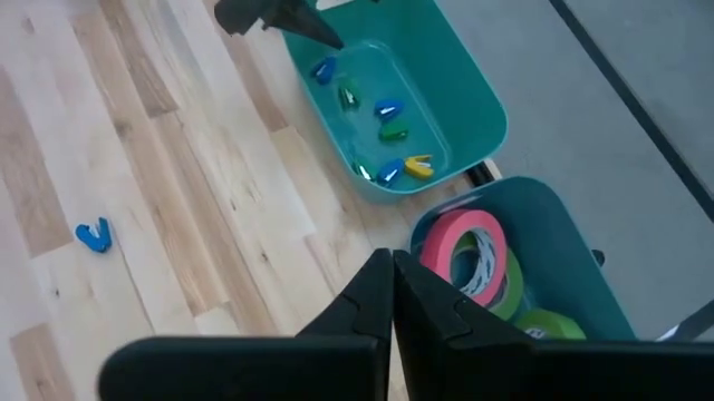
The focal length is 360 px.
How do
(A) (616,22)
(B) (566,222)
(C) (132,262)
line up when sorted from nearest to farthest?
1. (B) (566,222)
2. (C) (132,262)
3. (A) (616,22)

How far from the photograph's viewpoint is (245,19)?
12.51 inches

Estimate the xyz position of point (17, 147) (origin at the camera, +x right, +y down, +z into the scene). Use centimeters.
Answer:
(-42.4, -6.9, 44.5)

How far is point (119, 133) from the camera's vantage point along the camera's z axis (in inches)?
18.37

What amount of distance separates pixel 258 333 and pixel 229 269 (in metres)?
0.09

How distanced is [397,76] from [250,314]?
1.273ft

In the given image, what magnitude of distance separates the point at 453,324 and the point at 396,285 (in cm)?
2.5

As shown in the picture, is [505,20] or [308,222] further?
[505,20]

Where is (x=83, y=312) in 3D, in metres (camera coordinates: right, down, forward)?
(-0.314, 0.124, 0.407)

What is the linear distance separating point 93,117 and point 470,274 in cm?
52.8

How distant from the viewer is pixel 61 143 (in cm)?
45.3

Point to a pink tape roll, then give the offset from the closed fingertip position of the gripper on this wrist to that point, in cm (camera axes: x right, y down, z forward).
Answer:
(474, 255), offset (13.5, 4.8, 35.0)

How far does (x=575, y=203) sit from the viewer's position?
1490 mm

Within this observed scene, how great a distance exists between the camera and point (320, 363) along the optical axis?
0.04 metres

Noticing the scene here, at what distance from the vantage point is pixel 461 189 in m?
0.51

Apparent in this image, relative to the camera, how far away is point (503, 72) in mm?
1627

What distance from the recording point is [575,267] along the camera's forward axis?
0.40 meters

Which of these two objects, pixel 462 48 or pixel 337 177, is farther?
pixel 337 177
